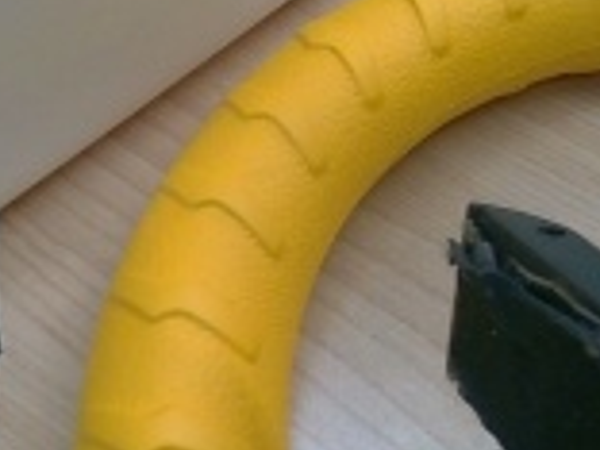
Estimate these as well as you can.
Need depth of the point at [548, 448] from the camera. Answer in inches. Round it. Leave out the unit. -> 3
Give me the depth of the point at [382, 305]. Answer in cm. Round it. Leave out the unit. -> 21
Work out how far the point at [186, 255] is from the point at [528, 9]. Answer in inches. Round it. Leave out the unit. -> 4
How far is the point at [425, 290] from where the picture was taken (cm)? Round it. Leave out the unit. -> 21
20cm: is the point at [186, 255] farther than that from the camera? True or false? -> false
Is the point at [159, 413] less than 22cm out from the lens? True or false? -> true
